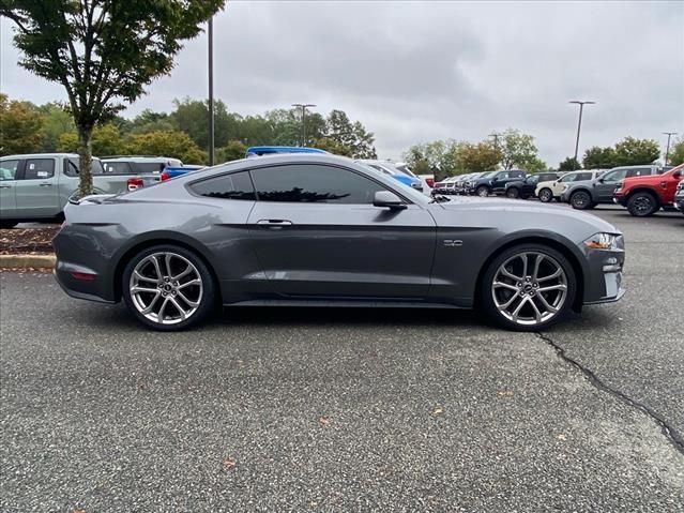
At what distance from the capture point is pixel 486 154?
205ft

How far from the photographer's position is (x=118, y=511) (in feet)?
6.28

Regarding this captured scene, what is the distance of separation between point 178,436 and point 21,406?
1.05m

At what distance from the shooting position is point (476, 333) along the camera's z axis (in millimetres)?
3894

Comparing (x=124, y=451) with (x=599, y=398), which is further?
(x=599, y=398)

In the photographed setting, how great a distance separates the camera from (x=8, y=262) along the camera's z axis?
642 centimetres

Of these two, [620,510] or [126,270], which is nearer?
[620,510]

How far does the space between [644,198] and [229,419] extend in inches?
585

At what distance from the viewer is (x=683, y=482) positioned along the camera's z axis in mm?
2066

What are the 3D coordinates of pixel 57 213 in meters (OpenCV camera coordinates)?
(-6.00, -0.90, 10.15)

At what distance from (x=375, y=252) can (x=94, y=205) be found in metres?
2.41

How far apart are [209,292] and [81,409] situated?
140cm

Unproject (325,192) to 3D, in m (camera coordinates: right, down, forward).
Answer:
(-0.13, -0.53, 3.99)

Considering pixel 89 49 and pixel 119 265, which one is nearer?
pixel 119 265

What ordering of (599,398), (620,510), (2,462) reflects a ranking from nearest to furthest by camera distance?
(620,510)
(2,462)
(599,398)

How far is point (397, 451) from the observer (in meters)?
2.31

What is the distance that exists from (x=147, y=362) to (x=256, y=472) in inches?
62.7

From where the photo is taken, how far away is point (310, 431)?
8.17ft

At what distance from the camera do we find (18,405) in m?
2.77

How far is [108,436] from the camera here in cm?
246

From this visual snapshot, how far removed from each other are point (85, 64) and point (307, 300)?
19.2 feet

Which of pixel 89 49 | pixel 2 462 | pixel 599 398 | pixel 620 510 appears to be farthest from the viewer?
pixel 89 49

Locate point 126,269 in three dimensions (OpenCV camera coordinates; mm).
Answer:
(-1770, 106, 3963)
